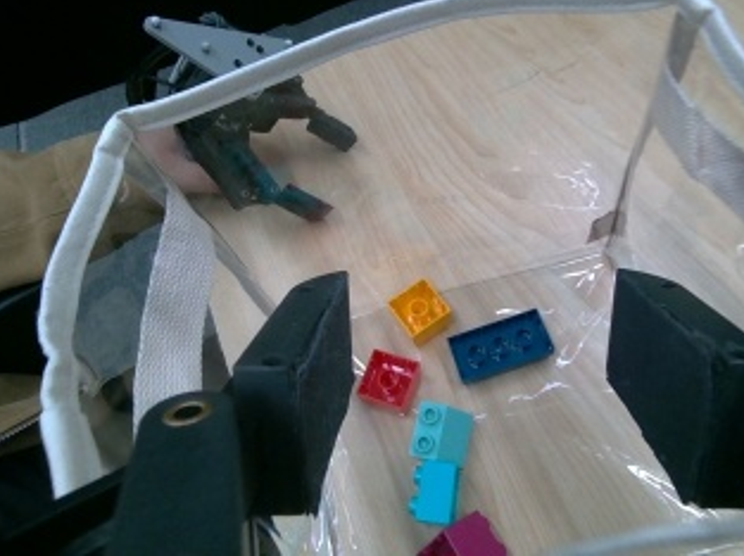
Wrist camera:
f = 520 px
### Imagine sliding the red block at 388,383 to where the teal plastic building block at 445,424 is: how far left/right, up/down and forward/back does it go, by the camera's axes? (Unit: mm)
right: 36 mm / down: 16 mm / back: 31 mm

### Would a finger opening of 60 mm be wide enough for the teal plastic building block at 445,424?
yes

